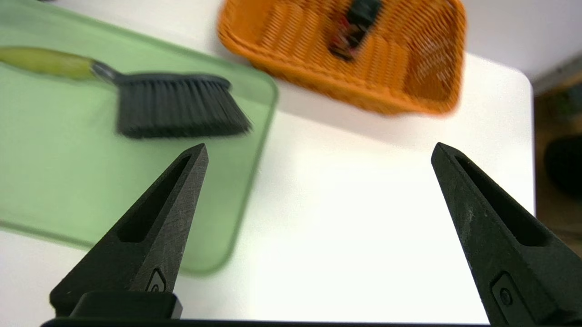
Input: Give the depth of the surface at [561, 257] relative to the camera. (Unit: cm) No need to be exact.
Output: 7 cm
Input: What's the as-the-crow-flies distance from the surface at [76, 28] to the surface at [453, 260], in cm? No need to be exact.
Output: 58 cm
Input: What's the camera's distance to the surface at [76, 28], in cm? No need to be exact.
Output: 38 cm
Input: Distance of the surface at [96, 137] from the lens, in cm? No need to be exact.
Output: 35 cm
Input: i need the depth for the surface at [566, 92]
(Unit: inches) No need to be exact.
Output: 54 in
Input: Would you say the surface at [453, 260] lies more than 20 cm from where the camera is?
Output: Yep
